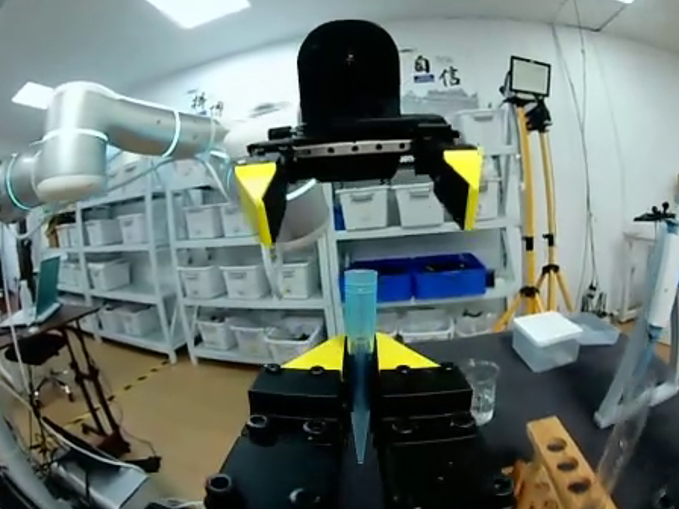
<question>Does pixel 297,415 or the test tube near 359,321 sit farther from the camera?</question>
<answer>the test tube near 359,321</answer>
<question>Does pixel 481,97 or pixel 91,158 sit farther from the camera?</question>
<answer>pixel 481,97</answer>
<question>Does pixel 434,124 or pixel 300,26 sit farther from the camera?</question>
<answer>pixel 300,26</answer>
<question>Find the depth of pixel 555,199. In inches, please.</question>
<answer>79.8 inches</answer>
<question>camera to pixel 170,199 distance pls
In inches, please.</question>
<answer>82.5 inches</answer>
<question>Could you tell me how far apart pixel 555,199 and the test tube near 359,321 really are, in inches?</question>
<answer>101.0 inches</answer>
